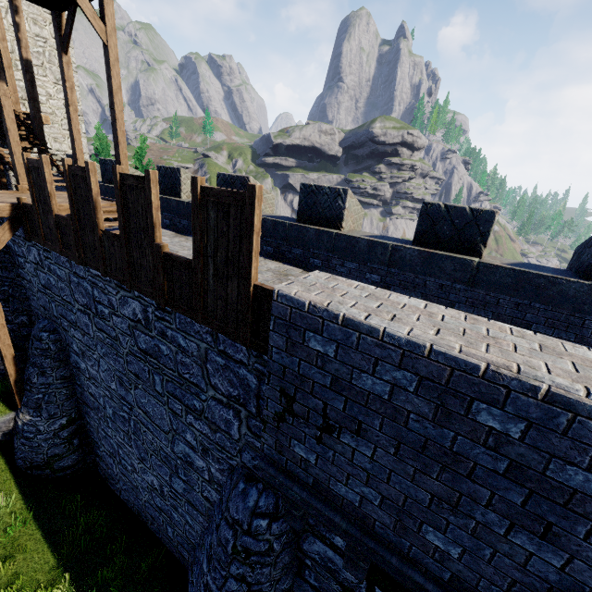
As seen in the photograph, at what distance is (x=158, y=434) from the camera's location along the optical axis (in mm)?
6891

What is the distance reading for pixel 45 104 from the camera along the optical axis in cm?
1509

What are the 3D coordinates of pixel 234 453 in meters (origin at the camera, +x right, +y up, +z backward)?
(-1.10, -2.83, -5.32)

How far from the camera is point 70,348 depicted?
8.73m

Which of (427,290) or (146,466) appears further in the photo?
(146,466)

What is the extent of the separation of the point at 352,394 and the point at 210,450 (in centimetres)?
413

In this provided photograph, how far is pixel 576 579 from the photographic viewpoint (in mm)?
2232

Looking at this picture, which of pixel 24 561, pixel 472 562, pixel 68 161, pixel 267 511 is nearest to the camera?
pixel 472 562

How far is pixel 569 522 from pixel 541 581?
26.9 inches

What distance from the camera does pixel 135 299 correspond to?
19.2 feet

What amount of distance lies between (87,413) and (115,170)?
8.21 meters

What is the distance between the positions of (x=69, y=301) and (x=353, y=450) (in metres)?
8.22

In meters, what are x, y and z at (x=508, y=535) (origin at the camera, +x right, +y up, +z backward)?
(1.75, -1.97, -2.44)

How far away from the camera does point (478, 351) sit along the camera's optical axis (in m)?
2.31

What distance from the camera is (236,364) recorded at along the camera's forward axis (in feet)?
15.2

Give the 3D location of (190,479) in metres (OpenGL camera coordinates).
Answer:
(-2.36, -4.09, -6.59)

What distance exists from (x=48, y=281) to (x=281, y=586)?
9.18 m

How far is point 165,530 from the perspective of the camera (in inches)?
326

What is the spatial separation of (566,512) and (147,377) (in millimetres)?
6759

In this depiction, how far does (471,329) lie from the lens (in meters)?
2.68

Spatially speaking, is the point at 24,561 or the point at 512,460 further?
the point at 24,561

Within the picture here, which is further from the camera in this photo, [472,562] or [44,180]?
[44,180]

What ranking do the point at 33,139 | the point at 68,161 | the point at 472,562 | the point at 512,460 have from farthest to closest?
the point at 33,139, the point at 68,161, the point at 472,562, the point at 512,460
